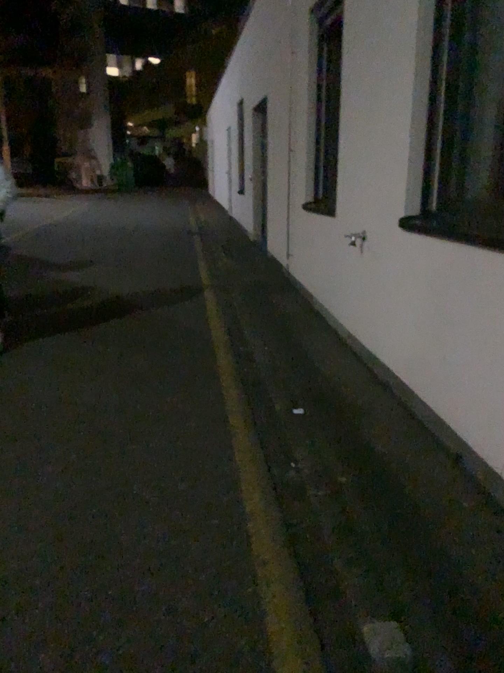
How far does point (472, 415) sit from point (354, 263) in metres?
1.68

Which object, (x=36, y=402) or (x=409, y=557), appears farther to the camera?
(x=36, y=402)

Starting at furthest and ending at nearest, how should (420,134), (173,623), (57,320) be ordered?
1. (57,320)
2. (420,134)
3. (173,623)

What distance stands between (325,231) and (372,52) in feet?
4.90

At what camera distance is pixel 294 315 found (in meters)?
4.92

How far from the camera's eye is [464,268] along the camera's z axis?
2457 mm

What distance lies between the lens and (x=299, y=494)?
2418 mm

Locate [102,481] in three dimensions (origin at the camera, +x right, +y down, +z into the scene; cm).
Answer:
(-67, 68, 248)

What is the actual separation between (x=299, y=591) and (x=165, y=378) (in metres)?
1.99

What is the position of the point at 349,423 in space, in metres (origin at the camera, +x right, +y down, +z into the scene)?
(0.53, 0.51, 2.99)

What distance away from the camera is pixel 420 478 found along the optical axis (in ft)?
7.99

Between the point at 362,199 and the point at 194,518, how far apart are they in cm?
231

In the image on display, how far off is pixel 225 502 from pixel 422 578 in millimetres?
848

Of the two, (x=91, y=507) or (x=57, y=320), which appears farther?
(x=57, y=320)

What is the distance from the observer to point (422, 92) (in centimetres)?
292

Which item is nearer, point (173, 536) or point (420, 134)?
point (173, 536)

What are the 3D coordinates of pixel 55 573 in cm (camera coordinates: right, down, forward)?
(-68, 85, 193)

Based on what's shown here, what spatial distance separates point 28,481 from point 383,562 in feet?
5.09

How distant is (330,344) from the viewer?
13.7 feet

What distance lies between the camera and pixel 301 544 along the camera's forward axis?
6.90ft

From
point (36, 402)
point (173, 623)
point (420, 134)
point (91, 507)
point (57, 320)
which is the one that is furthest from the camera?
point (57, 320)

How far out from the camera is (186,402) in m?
3.31

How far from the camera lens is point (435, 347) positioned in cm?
266
